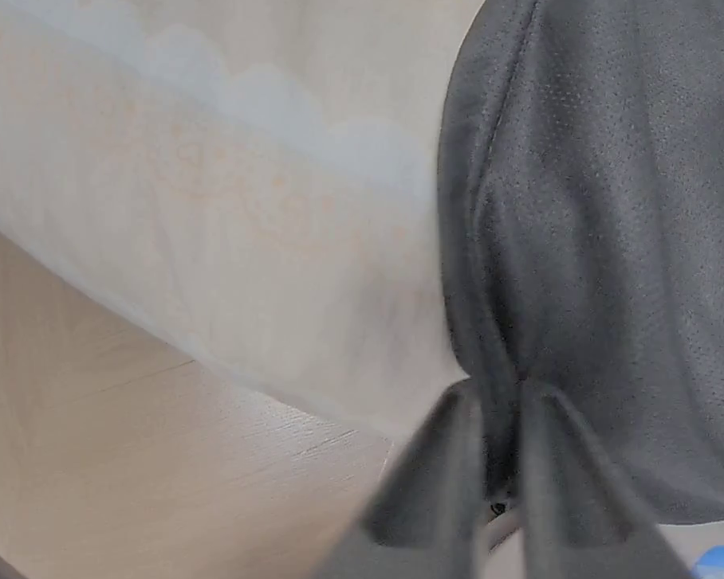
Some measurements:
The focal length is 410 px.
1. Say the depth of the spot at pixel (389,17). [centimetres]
That's 9.6 centimetres.
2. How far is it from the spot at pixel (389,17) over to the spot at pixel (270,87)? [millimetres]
Best guess: 37 millimetres.
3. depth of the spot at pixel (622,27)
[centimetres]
The depth is 8.6 centimetres.
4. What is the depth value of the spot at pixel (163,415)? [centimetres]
It's roughly 48.9 centimetres from the lens.
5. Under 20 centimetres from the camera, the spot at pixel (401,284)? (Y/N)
Y
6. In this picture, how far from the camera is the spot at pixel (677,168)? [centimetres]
8.6 centimetres or so.
